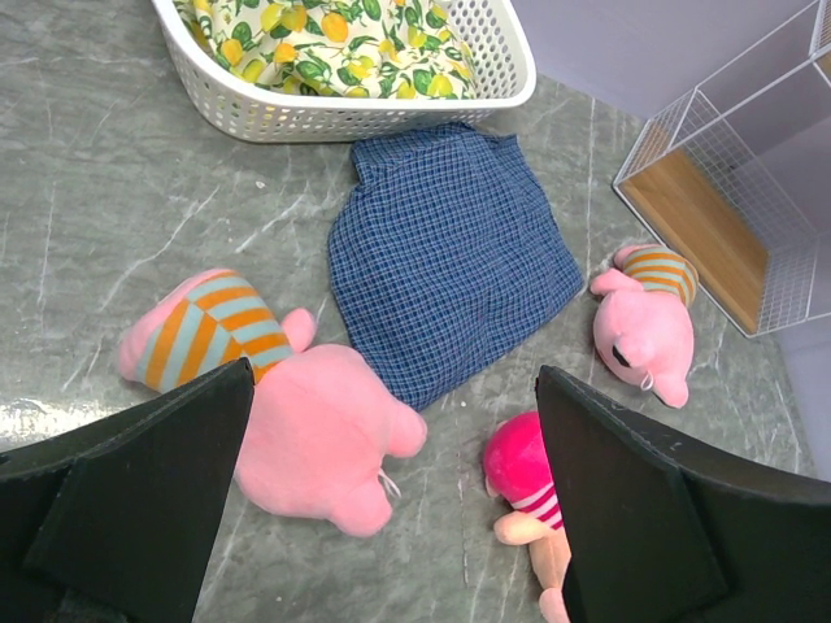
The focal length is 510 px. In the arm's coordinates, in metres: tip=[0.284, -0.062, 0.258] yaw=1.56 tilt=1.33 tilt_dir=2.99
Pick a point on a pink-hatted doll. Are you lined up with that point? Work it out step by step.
Pink-hatted doll: at (517, 470)
Going straight down, the gripper lands at: (254, 452)
Gap right in the image ≈ 0.204 m
Gap up in the image ≈ 0.003 m
Image right, in the arm's axes = (cos(yaw), sin(yaw)) = (cos(1.56), sin(1.56)) = (0.011, 1.000)
Image up, in the arm's axes = (-sin(yaw), cos(yaw)) = (-1.000, 0.011)
Move = gap right × image right + gap up × image up = 0.204 × (0.011, 1.000) + 0.003 × (-1.000, 0.011) = (-0.001, 0.204) m
New position = tip + move = (0.284, -0.062) + (-0.001, 0.204) = (0.283, 0.142) m
Length of the move = √((-0.001)² + 0.204²) = 0.204 m
Lined up (within 0.02 m)? 0.204 ≥ 0.02, so no
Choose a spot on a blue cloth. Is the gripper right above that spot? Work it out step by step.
Blue cloth: at (451, 265)
Going straight down, the gripper lands at: (254, 452)
Gap right in the image ≈ 0.146 m
Gap up in the image ≈ 0.170 m
Image right, in the arm's axes = (cos(yaw), sin(yaw)) = (cos(1.56), sin(1.56)) = (0.011, 1.000)
Image up, in the arm's axes = (-sin(yaw), cos(yaw)) = (-1.000, 0.011)
Move = gap right × image right + gap up × image up = 0.146 × (0.011, 1.000) + 0.170 × (-1.000, 0.011) = (-0.168, 0.148) m
New position = tip + move = (0.284, -0.062) + (-0.168, 0.148) = (0.116, 0.086) m
Length of the move = √((-0.168)² + 0.148²) = 0.224 m
Lined up (within 0.02 m)? 0.224 ≥ 0.02, so no
